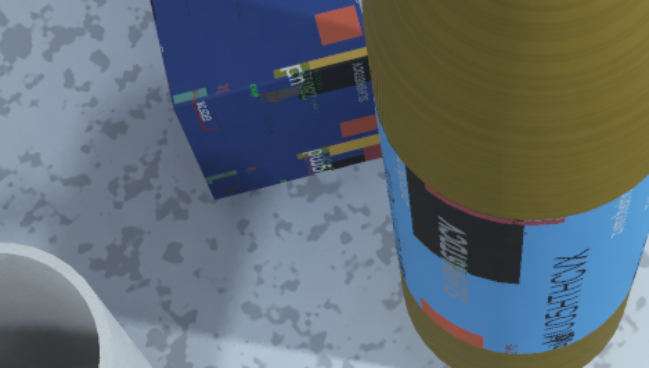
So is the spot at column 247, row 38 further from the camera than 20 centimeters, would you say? yes
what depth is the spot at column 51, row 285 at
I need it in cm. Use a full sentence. Relative to the camera, the spot at column 51, row 285 sits at a depth of 40.1 centimeters.
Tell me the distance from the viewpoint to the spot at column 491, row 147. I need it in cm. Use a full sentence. Relative to the camera, the spot at column 491, row 147 sits at a depth of 29.7 centimeters.
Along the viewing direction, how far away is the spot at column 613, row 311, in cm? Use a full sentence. The image puts the spot at column 613, row 311 at a depth of 43.0 centimeters.
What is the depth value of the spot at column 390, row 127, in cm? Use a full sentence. From the viewpoint of this photo, the spot at column 390, row 127 is 32.9 centimeters away.
